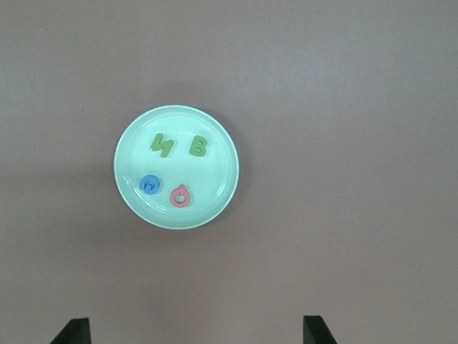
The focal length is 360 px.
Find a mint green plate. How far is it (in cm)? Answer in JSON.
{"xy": [176, 167], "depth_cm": 59.1}
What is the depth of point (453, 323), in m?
0.637
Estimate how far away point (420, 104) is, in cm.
56.2
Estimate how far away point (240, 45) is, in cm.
55.3
